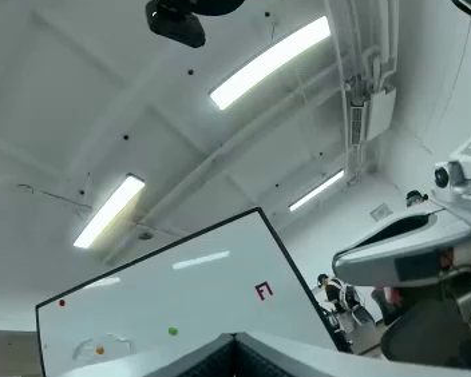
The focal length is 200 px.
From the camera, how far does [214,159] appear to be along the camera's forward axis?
291.2 centimetres

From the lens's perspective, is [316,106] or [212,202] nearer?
[316,106]

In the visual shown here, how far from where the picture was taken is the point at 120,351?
1.710 ft

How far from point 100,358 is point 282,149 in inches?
133.02

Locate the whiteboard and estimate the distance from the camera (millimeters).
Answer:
(181, 292), 666 millimeters

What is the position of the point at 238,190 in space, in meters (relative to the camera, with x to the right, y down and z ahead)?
(0.062, 0.034, 3.665)

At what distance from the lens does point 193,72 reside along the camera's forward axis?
87.52 inches

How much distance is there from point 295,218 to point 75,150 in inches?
177.81

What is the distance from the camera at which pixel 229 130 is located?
9.565 feet

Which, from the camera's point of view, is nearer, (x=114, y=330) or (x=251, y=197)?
(x=114, y=330)

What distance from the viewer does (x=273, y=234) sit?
78.9 cm

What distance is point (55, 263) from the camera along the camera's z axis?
8.736 feet

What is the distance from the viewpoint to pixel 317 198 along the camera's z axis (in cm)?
454.8

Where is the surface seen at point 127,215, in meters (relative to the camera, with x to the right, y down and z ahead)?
(-1.859, 0.426, 3.203)

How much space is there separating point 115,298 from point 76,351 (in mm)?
298

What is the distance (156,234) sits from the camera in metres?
3.303

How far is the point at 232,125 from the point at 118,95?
1.496 m

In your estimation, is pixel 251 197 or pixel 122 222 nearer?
pixel 122 222
